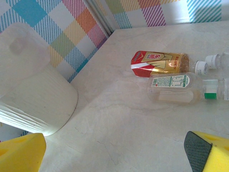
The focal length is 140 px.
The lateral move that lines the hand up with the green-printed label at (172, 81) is 123 millimetres to the right.
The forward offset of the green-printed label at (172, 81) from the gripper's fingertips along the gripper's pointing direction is 201 millimetres.
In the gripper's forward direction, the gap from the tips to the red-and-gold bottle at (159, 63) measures 265 millimetres.
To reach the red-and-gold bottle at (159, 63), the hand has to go right.
